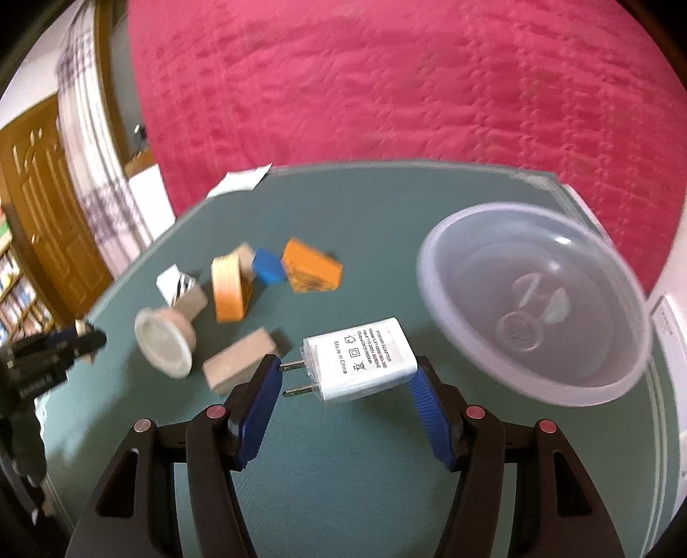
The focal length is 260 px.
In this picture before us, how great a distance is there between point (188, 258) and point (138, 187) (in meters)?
1.540

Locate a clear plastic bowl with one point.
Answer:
(536,301)

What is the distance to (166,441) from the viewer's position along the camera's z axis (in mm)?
58

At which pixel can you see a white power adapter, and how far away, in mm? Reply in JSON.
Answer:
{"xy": [364, 361], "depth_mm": 109}

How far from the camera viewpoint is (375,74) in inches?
15.27

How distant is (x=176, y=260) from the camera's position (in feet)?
1.127

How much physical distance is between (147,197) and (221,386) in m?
1.717

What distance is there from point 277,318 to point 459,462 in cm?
19.4

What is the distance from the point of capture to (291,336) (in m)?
0.211

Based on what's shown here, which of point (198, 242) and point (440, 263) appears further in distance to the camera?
point (198, 242)

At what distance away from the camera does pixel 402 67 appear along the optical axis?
36.0cm

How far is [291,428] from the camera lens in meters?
0.154

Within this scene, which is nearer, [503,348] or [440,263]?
[503,348]

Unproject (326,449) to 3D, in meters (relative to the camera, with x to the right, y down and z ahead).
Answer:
(-0.012, 0.097, 0.142)

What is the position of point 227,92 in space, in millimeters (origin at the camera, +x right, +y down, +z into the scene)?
(-300, -505, 482)

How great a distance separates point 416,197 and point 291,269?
0.728ft

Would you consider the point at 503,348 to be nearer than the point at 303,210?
Yes

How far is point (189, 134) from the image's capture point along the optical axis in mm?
590

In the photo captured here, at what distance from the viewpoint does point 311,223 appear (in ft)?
1.117
